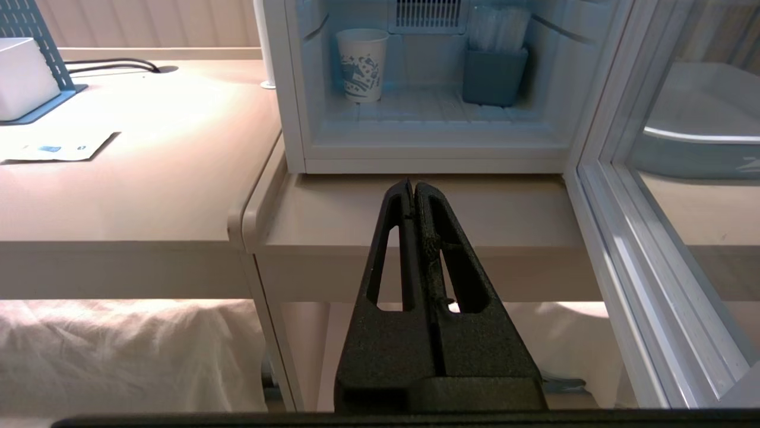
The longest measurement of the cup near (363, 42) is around 9.8cm.
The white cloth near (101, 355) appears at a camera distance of 69.9cm.
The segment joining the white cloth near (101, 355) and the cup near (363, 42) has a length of 71.0cm.
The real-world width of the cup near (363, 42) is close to 6.0cm.
